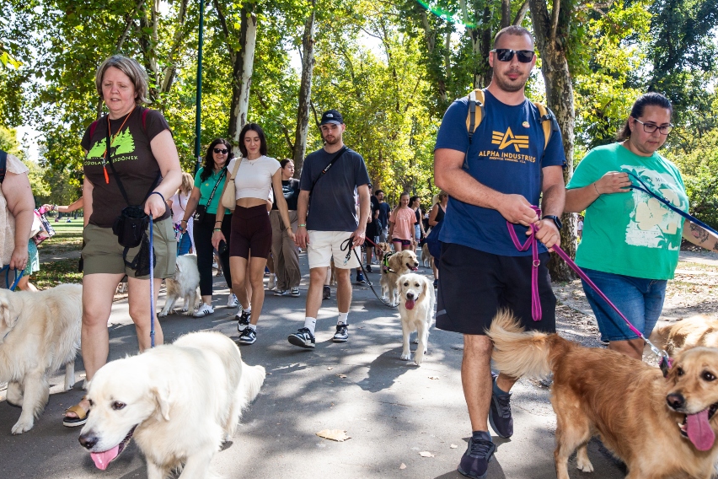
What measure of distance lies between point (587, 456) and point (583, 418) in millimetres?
724

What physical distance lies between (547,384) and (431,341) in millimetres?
2150

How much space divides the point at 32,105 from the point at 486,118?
23.0m

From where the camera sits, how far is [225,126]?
23357 mm

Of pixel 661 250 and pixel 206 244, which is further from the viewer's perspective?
pixel 206 244

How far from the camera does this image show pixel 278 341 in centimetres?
692

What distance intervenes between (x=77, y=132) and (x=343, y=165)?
556 inches

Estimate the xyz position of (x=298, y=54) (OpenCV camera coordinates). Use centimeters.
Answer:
(-353, -1064, 3415)

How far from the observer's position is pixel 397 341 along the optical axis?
24.4 feet

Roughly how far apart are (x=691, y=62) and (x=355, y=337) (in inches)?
1485

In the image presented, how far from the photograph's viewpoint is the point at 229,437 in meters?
3.85

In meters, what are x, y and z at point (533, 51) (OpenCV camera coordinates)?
(1.04, -1.13, 3.67)

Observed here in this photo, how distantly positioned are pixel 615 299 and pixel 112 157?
350 cm

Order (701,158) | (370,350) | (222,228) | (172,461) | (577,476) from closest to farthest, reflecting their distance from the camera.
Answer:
(172,461) → (577,476) → (370,350) → (222,228) → (701,158)

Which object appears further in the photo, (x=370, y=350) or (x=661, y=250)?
(x=370, y=350)

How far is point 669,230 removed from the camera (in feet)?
12.8

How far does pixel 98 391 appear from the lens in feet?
8.43

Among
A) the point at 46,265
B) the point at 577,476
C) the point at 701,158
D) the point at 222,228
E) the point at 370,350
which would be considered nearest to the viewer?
the point at 577,476

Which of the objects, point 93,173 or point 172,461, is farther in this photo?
point 93,173

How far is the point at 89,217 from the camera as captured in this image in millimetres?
4049

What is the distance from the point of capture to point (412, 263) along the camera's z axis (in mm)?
9479

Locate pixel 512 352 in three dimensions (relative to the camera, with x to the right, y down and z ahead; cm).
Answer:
(89, 66, 345)

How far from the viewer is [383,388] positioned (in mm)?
5278
